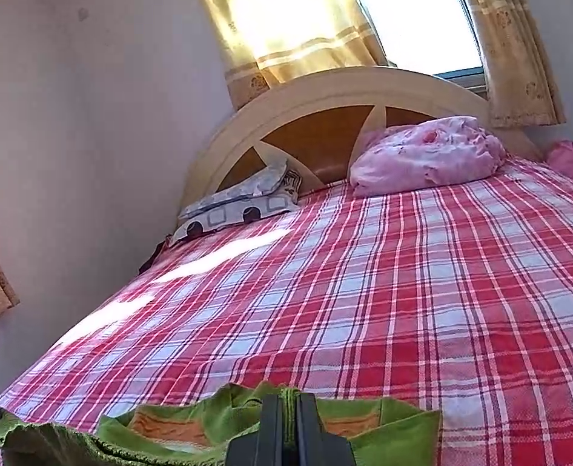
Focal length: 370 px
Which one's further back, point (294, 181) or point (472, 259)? point (294, 181)
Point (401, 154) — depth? 4.2 ft
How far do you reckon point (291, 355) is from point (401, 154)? 3.3 ft
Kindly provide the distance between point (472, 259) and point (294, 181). 4.0 ft
